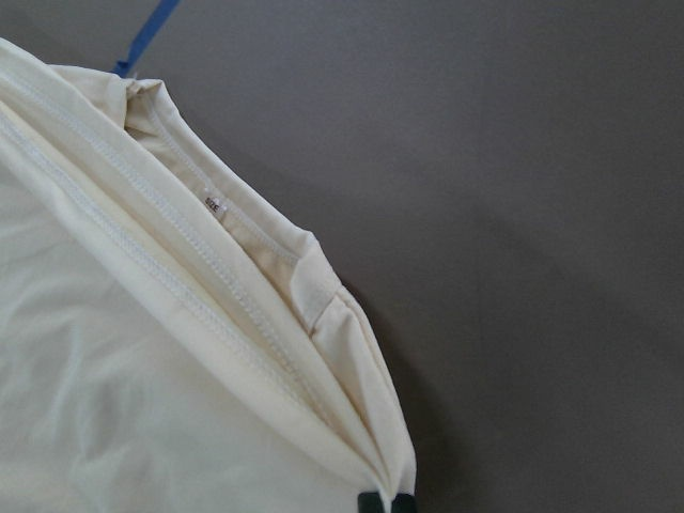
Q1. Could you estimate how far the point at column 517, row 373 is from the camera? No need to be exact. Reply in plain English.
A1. Around 211 mm.

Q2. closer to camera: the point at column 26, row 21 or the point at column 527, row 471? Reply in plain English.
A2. It looks like the point at column 527, row 471 is nearer.

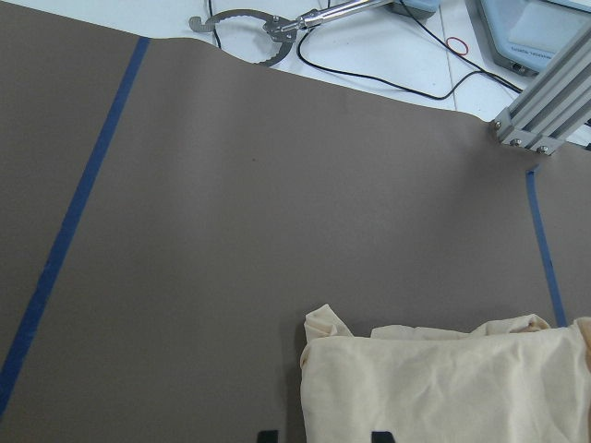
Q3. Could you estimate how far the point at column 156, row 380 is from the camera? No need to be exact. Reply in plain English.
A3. Around 266 mm.

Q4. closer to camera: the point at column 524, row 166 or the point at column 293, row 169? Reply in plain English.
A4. It looks like the point at column 293, row 169 is nearer.

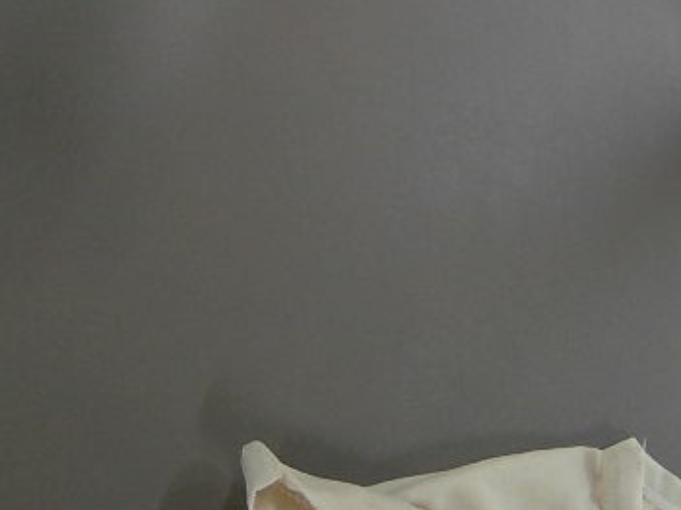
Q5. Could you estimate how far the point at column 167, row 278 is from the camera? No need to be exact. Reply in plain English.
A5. Around 321 mm.

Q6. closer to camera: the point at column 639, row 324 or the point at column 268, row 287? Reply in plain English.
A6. It looks like the point at column 268, row 287 is nearer.

